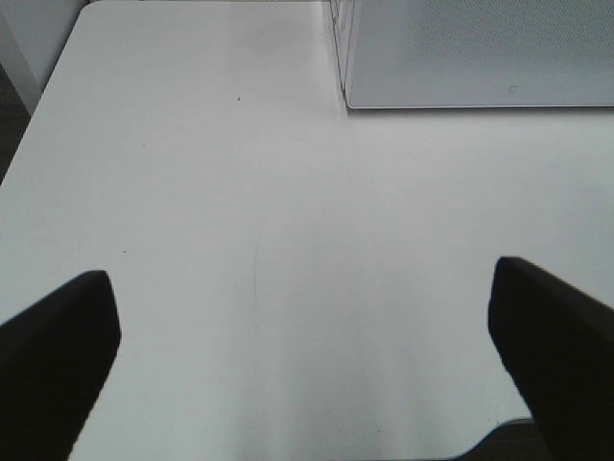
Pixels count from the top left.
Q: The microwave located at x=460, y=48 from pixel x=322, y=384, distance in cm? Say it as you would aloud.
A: thirty-five centimetres
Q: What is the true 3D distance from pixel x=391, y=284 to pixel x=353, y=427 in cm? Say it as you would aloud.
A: twelve centimetres
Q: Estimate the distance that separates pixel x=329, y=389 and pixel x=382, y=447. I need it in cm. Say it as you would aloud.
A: five centimetres
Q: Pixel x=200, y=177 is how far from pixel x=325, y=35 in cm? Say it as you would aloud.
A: thirty centimetres
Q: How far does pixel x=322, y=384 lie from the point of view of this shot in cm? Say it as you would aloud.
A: thirty-six centimetres
